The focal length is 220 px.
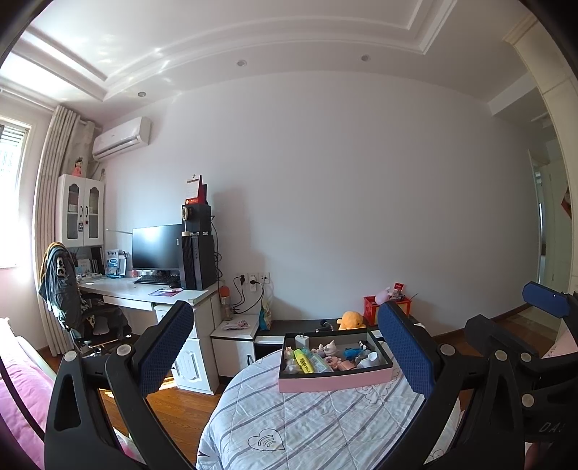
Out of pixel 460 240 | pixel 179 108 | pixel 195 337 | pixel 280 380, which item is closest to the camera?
pixel 280 380

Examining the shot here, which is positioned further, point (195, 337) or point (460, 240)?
point (460, 240)

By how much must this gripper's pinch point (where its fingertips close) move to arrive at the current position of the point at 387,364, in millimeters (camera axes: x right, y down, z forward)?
(248, 268, 295)

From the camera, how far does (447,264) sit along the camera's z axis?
155.5 cm

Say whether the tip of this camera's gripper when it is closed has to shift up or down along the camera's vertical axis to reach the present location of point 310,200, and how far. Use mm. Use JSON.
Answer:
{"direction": "up", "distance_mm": 312}

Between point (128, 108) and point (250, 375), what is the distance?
2753 mm

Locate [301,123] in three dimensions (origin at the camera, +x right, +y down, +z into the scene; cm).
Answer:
(14.2, -94.2, 166.5)

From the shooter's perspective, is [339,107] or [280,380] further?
[339,107]

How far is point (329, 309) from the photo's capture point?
1.638 metres

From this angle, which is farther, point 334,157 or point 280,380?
point 334,157

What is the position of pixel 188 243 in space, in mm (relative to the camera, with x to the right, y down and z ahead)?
(-621, 40, 1363)

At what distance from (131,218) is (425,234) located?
8.752 ft

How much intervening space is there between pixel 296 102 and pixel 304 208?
0.941 metres

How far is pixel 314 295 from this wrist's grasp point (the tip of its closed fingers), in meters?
1.586

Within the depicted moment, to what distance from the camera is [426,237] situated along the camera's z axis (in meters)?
1.578

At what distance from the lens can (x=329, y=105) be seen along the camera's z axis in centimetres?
164.7

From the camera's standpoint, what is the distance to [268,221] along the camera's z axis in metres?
1.675

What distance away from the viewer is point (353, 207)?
1630mm

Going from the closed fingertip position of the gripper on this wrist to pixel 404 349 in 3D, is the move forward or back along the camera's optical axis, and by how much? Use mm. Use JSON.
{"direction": "back", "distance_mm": 56}

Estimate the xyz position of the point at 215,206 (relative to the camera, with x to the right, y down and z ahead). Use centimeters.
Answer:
(-54.8, -24.5, 170.8)

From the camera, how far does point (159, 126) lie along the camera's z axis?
69.76 inches

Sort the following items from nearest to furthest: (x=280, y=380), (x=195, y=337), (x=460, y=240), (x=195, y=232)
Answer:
(x=280, y=380) → (x=195, y=337) → (x=195, y=232) → (x=460, y=240)

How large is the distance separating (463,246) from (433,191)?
0.599m

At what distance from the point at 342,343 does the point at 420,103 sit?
2206 millimetres

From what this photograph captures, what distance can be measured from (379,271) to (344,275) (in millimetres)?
287

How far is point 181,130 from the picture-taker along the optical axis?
5.735 ft

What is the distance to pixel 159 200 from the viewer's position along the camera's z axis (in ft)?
5.761
